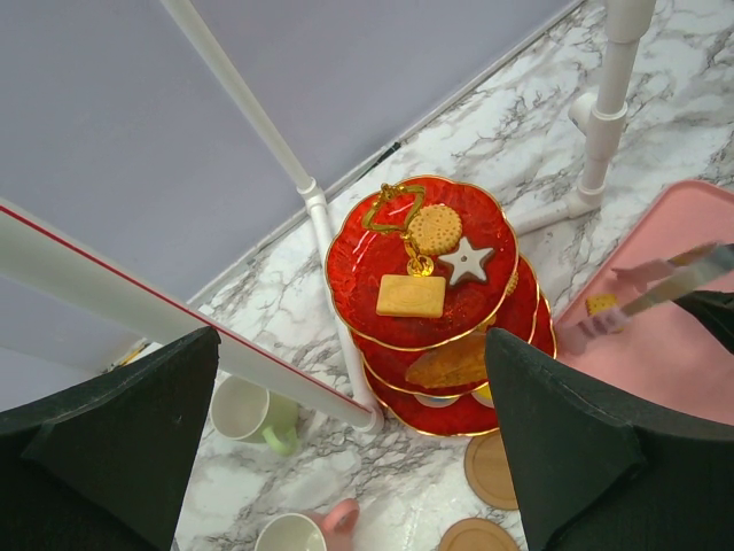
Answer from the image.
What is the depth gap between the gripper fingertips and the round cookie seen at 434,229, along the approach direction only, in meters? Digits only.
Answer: 0.205
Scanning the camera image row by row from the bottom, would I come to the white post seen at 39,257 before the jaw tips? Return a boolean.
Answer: false
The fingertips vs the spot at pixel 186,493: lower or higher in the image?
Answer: higher
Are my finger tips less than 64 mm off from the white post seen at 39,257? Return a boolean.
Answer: false
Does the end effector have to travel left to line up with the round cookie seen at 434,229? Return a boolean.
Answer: false
